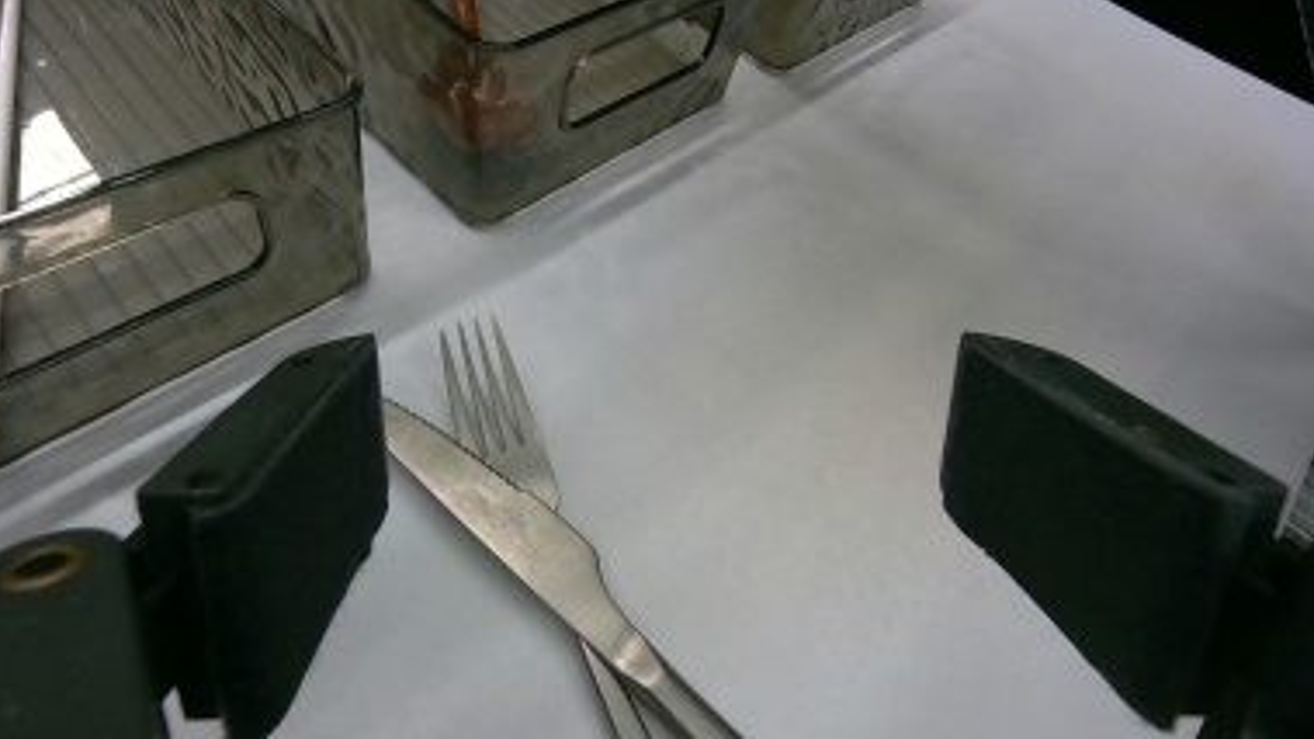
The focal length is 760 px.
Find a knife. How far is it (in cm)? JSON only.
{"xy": [518, 525], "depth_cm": 20.9}
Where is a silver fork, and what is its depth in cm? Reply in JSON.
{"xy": [497, 431], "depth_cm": 22.8}
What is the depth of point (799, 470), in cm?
23.9
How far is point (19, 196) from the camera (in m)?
0.245
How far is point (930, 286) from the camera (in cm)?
30.0
